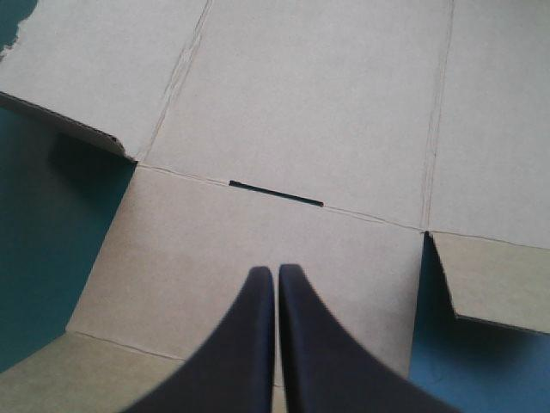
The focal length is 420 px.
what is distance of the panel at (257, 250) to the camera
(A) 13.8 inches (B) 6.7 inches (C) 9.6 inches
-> C
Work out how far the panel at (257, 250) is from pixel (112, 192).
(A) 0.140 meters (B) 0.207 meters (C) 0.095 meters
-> C
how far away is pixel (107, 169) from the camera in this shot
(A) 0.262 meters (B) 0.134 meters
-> A
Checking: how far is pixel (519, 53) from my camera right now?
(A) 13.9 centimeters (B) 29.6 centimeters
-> B
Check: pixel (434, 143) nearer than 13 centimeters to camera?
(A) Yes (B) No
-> B
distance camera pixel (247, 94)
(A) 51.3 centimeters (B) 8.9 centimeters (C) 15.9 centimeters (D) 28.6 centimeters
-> D
